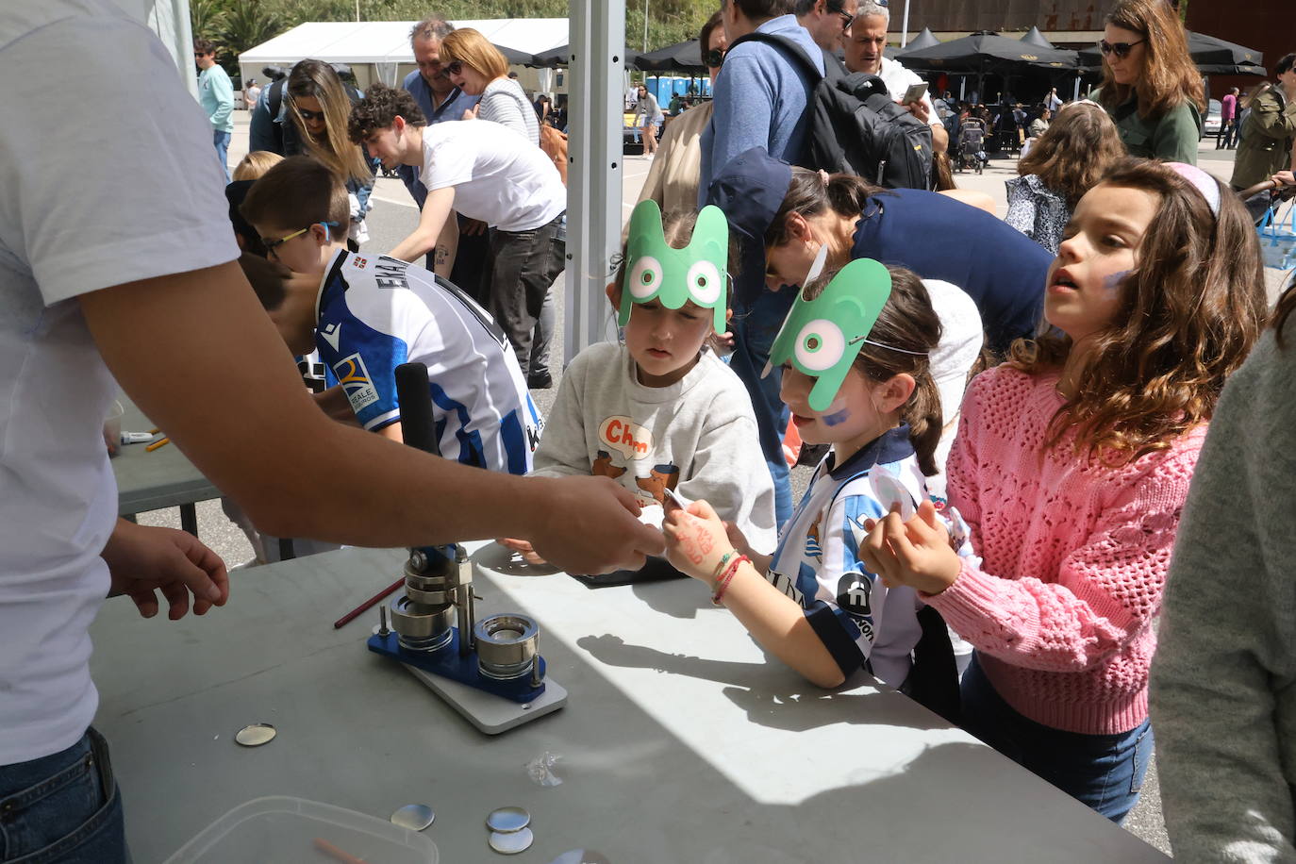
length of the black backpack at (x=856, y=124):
0.49 meters
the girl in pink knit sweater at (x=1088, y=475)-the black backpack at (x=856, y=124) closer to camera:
the girl in pink knit sweater
